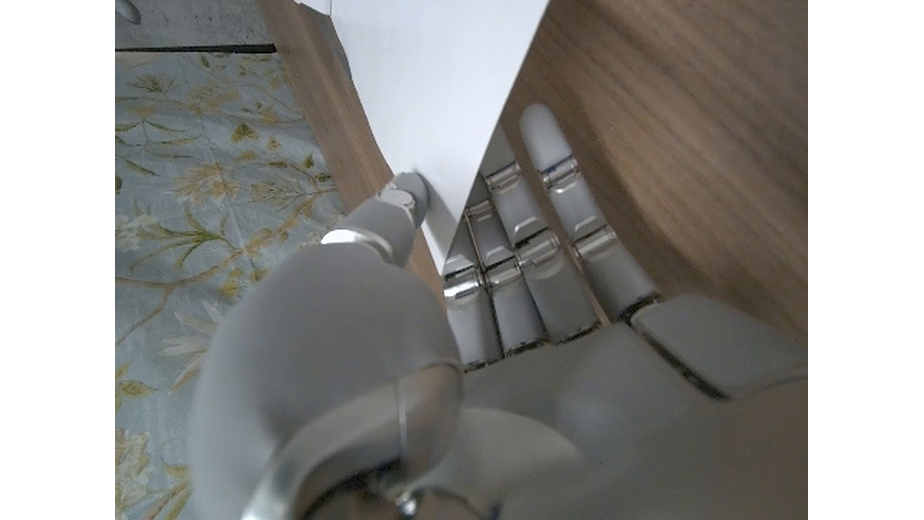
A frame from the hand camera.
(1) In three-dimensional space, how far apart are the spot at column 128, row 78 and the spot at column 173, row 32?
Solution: ~172 millimeters
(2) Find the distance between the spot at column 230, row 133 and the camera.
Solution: ~684 millimeters
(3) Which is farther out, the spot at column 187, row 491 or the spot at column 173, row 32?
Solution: the spot at column 173, row 32
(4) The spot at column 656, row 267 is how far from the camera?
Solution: ~149 millimeters
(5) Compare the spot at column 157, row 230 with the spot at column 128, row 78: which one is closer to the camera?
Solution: the spot at column 157, row 230
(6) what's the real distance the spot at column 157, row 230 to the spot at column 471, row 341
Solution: ~637 millimeters
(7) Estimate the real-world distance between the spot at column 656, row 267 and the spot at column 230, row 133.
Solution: ~800 millimeters
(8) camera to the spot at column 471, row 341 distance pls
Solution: ~107 millimeters
